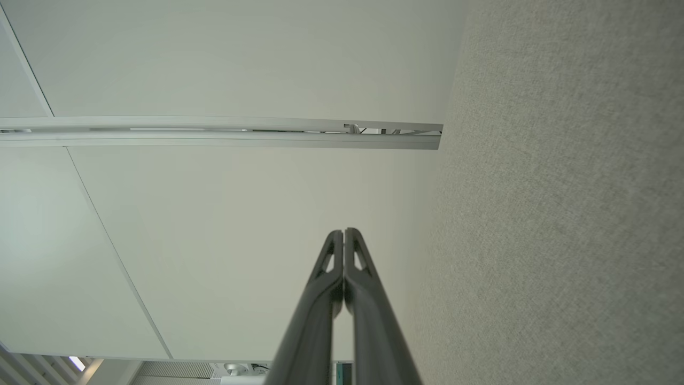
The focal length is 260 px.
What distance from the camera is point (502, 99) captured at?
226mm

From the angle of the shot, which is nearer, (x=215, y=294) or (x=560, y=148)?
(x=560, y=148)

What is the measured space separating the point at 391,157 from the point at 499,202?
492 mm

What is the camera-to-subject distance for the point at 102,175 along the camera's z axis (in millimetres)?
737

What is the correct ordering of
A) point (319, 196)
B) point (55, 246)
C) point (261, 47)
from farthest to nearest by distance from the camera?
point (55, 246)
point (319, 196)
point (261, 47)

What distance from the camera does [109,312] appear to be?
37.55 inches

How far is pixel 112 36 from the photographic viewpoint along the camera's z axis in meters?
0.581

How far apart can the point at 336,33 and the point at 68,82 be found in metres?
0.686

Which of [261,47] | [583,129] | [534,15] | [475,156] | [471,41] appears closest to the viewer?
[583,129]

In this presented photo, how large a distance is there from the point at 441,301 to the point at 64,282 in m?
1.259

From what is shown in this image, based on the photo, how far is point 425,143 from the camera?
67.6cm

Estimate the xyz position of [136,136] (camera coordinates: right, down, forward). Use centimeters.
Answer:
(-54.3, -20.2, 68.1)

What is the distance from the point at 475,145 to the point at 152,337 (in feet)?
4.206

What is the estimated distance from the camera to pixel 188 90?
0.636m

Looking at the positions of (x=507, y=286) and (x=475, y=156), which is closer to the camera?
(x=507, y=286)

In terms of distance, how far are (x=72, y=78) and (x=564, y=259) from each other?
1.006 metres

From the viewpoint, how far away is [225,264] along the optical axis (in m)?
0.863

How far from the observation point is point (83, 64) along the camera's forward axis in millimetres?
611

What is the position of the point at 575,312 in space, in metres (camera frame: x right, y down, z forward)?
(0.131, 0.056, 0.143)

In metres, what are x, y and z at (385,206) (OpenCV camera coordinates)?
(0.125, -0.019, 0.752)

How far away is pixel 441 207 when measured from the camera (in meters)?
0.354

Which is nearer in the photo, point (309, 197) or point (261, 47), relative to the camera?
point (261, 47)

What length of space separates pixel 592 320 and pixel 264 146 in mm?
696
